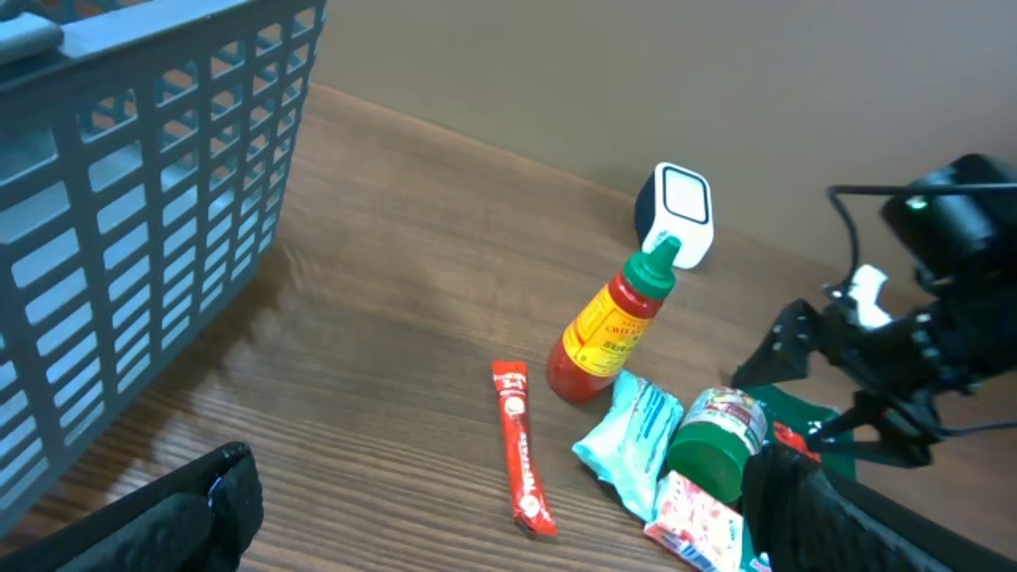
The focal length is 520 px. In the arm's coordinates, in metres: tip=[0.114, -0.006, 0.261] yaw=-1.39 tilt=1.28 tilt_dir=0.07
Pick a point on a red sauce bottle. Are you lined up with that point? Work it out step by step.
Red sauce bottle: pixel (591, 350)
Spot straight below the gripper: below the image
Error right in the image ≈ 0.154 m
Error up in the image ≈ 0.236 m
Image right, in the arm's axes = (cos(yaw), sin(yaw)) = (cos(-1.39), sin(-1.39)) = (0.180, -0.984)
Image up, in the arm's axes = (-sin(yaw), cos(yaw)) = (0.984, 0.180)
Move = error right × image right + error up × image up = 0.154 × (0.180, -0.984) + 0.236 × (0.984, 0.180) = (0.260, -0.109) m
Target = tip + move = (0.114, -0.006) + (0.260, -0.109) = (0.374, -0.115) m
Length of the move = √(0.260² + (-0.109)²) = 0.282 m
Lined up (within 0.02 m)? 0.282 ≥ 0.02, so no
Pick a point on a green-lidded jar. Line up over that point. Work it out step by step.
Green-lidded jar: pixel (722, 431)
Spot straight below the gripper: below the image
Error right in the image ≈ 0.275 m
Error up in the image ≈ 0.188 m
Image right, in the arm's axes = (cos(yaw), sin(yaw)) = (cos(-1.39), sin(-1.39)) = (0.180, -0.984)
Image up, in the arm's axes = (-sin(yaw), cos(yaw)) = (0.984, 0.180)
Move = error right × image right + error up × image up = 0.275 × (0.180, -0.984) + 0.188 × (0.984, 0.180) = (0.234, -0.237) m
Target = tip + move = (0.114, -0.006) + (0.234, -0.237) = (0.348, -0.243) m
Length of the move = √(0.234² + (-0.237)²) = 0.333 m
Lined up already (within 0.02 m)? 0.333 ≥ 0.02, so no
